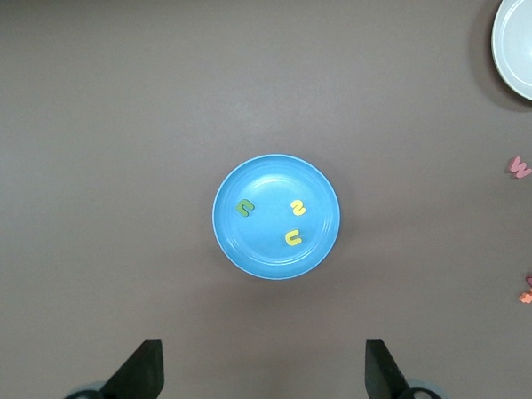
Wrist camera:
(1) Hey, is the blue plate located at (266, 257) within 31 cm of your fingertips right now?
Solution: no
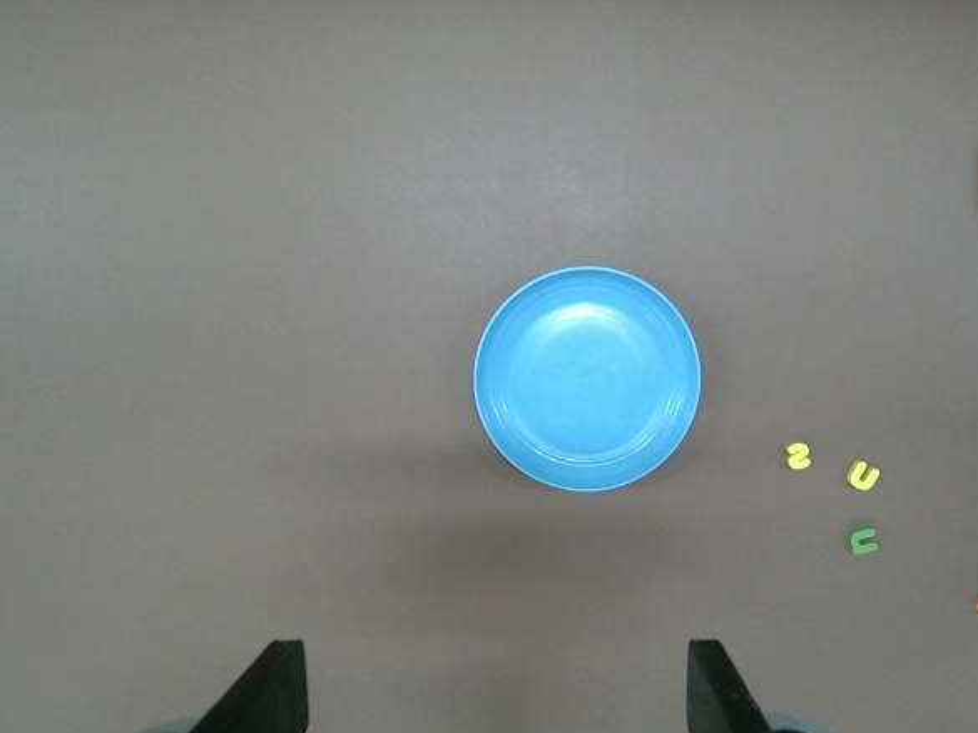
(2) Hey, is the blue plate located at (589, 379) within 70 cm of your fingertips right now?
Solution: yes
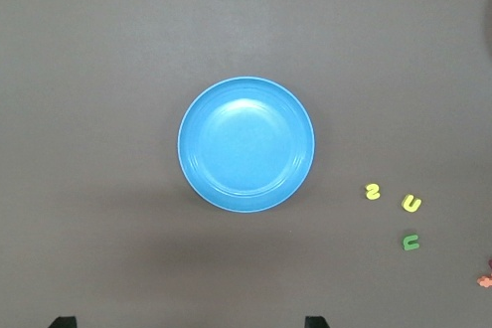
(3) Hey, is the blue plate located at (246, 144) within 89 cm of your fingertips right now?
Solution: yes
